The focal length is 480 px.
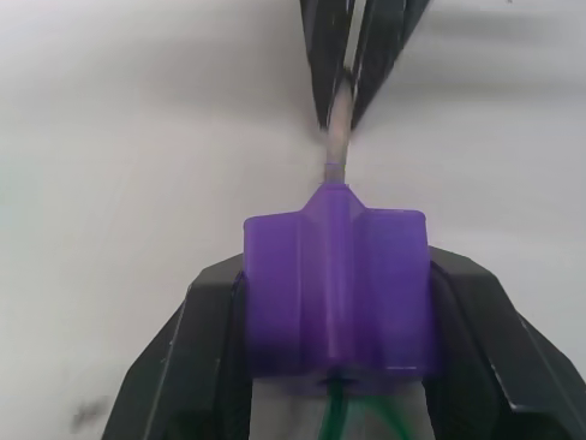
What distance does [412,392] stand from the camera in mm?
88

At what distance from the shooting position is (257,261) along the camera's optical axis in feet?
0.26

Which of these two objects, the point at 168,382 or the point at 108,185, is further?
the point at 108,185

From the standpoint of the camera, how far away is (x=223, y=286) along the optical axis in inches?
2.91

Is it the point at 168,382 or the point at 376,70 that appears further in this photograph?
the point at 376,70

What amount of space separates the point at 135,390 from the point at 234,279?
0.88 inches

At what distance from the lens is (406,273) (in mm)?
77

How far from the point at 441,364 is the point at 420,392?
0.02 m

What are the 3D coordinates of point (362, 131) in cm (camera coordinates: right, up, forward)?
(1.7, 2.2, 11.7)

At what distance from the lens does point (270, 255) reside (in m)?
0.08

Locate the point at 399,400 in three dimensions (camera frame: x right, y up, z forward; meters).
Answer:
(0.020, -0.034, 0.088)

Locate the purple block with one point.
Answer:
[336,295]

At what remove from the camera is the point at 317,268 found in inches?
2.96

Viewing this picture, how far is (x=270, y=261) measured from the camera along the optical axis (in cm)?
7.9

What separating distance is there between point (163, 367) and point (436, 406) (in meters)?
0.04

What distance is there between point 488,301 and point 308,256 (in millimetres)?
28

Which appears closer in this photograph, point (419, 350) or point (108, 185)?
point (419, 350)

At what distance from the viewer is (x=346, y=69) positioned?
11.4cm
